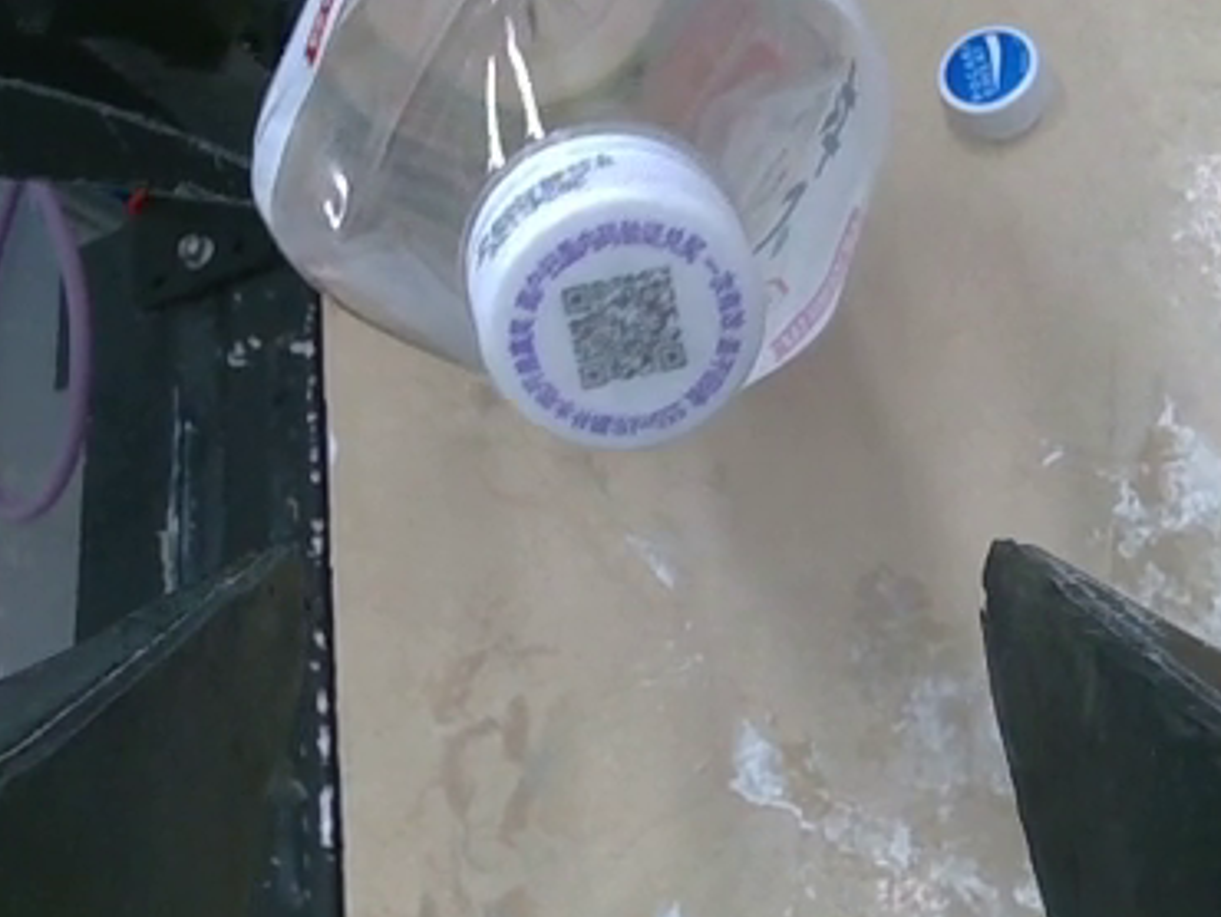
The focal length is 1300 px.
The white cap @ <618, 318> sits 0.126 metres from the camera.
A grasp on the white cap @ <618, 318> requires a jaw opening of about 0.028 metres.
